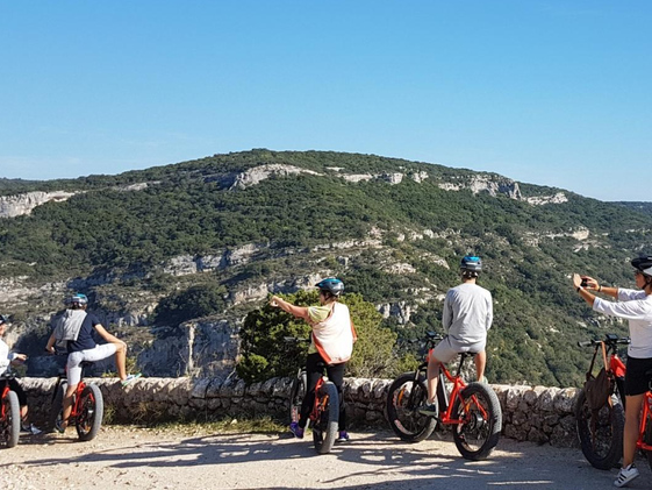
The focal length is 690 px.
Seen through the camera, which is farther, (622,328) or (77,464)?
(622,328)

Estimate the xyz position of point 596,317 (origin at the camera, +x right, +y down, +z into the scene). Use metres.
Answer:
(29.57, 7.89, 75.05)

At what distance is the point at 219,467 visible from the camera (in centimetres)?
603

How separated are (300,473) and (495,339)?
50.7m

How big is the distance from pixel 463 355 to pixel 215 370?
188 feet

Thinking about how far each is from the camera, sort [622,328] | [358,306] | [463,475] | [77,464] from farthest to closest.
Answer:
[622,328], [358,306], [77,464], [463,475]

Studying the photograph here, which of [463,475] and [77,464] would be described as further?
[77,464]

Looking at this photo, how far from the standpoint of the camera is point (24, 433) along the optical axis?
7.95 m

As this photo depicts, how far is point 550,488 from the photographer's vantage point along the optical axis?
489 centimetres

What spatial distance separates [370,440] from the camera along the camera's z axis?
21.8ft

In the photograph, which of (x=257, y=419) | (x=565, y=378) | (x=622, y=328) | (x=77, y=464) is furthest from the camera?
(x=622, y=328)

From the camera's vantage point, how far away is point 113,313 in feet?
242

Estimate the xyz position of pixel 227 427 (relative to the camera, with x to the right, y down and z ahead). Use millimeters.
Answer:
(-1067, 1977, 7556)

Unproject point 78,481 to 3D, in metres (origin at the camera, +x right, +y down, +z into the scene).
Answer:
(-2.05, 1.96, 5.82)

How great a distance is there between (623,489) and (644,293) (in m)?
1.37

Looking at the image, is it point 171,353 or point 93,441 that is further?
point 171,353

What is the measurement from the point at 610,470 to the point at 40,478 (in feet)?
15.3

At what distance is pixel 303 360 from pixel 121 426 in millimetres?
2753

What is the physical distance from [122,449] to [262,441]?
4.54 feet

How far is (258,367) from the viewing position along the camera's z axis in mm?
8556

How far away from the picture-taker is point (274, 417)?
7.67m

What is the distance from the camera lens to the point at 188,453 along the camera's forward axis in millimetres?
6597

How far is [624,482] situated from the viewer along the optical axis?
4.79 meters
